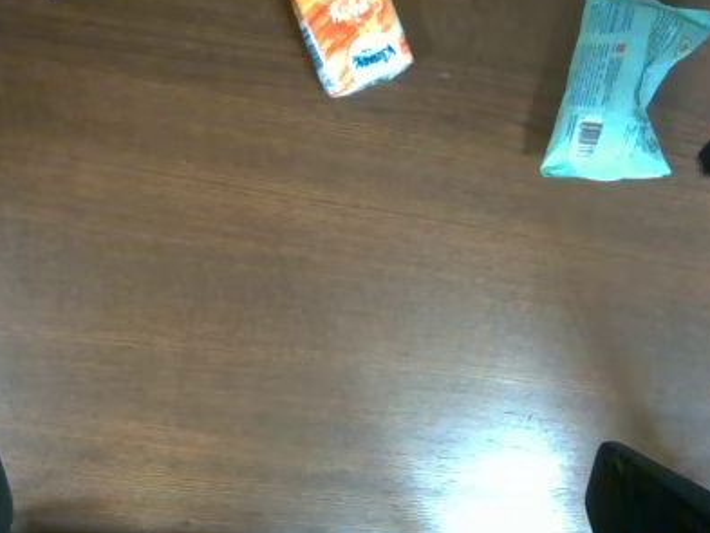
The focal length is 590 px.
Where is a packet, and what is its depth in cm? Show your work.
Position in the image: (640, 35)
Endpoints: (601, 179), (654, 0)
Apparent size = √((654 - 601)² + (179 - 0)²) = 187 px
Real size ≈ 11.2 cm
Distance from the camera = focal length · real size / apparent size = 590 · 11.2 / 187 = 35.3 cm
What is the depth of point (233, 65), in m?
0.363
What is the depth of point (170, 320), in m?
0.377
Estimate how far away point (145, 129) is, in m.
0.359
